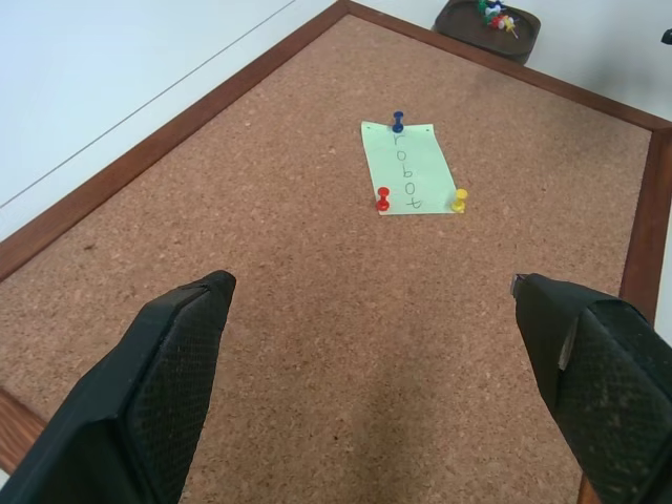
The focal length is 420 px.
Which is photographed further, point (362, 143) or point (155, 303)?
point (362, 143)

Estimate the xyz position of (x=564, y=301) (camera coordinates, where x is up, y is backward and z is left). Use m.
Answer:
(-0.009, -0.079, -0.044)

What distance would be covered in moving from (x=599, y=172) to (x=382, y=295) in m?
0.182

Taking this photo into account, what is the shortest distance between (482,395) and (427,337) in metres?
0.034

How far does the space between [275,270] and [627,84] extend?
361 millimetres

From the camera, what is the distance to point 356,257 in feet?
0.710

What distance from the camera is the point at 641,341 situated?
2.56 inches

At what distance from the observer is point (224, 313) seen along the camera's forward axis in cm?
10.1

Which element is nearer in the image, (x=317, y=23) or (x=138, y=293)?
(x=138, y=293)

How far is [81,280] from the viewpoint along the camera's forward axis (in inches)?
7.71

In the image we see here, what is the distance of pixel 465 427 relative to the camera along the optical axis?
0.568 feet

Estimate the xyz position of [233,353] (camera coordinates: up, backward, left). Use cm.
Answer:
(-4.3, -18.2, 4.5)

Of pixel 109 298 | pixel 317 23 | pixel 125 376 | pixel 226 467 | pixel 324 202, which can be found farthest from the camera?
pixel 317 23

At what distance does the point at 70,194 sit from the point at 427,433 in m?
0.217

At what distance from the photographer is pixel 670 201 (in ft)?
0.856

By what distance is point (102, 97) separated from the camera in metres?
0.307

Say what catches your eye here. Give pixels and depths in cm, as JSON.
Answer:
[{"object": "tray", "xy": [490, 18], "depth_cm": 37.4}]

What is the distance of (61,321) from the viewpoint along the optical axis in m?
0.184
